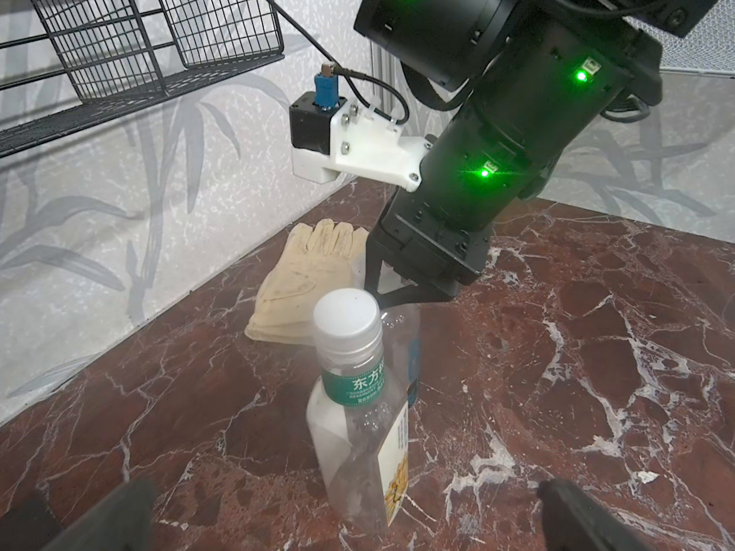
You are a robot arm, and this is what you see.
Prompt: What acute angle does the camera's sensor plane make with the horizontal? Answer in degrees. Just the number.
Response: 52

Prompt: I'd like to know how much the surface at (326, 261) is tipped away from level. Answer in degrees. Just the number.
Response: 2

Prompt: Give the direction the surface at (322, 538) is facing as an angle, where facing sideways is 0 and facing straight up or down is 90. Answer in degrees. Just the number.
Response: 90

